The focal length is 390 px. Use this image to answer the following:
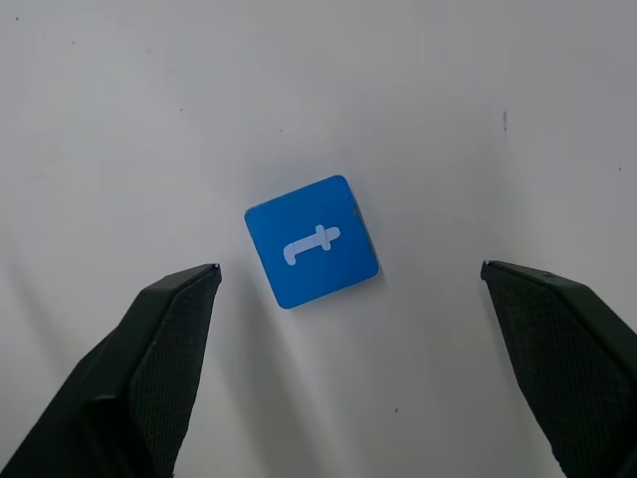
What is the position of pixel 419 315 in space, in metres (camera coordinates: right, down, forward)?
(0.036, 0.026, 0.131)

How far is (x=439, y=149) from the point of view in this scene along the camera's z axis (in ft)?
0.454

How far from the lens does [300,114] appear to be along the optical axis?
0.141m

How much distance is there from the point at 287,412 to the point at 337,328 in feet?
0.113

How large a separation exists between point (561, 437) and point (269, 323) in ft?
0.294

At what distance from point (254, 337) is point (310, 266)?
3.8cm

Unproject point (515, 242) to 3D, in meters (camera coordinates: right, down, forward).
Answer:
(0.069, 0.001, 0.134)

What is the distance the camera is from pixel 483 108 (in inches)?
5.43

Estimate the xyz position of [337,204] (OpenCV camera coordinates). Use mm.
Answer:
(7, -10, 117)

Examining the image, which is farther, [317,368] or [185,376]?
[317,368]

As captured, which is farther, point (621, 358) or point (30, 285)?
point (30, 285)

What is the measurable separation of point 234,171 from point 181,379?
0.272ft

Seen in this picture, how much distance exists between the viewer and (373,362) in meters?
0.132

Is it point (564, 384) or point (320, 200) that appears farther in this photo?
point (320, 200)

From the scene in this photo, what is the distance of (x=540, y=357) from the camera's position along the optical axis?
0.254 feet

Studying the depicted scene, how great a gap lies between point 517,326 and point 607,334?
0.94 inches

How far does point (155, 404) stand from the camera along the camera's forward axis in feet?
0.212

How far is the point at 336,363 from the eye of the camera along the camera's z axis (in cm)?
13.4

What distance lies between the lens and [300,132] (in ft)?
0.461

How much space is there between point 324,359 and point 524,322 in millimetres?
69

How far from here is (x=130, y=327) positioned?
0.221 feet
